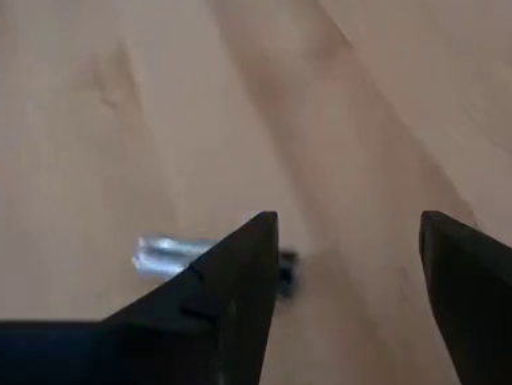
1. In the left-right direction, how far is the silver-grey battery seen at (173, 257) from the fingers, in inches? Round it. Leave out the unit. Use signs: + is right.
-2
